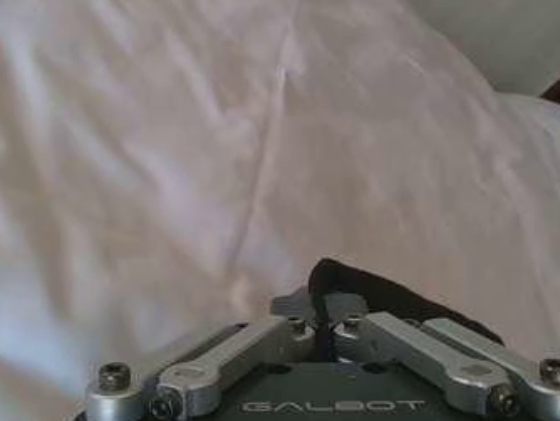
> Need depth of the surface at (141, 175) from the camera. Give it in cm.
Estimated at 38.8 cm.
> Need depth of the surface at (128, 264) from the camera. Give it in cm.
Estimated at 32.9 cm.
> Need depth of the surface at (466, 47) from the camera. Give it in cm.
Estimated at 347.3 cm.
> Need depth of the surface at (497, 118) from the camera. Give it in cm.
Estimated at 120.0 cm.
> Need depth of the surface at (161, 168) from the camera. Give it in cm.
Estimated at 40.3 cm.
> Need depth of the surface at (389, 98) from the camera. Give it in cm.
Estimated at 81.7 cm.
